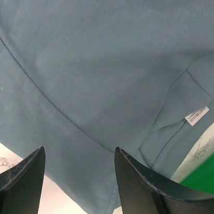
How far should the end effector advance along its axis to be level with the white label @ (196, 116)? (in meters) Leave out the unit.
0.07
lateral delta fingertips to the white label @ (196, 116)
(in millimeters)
right 126
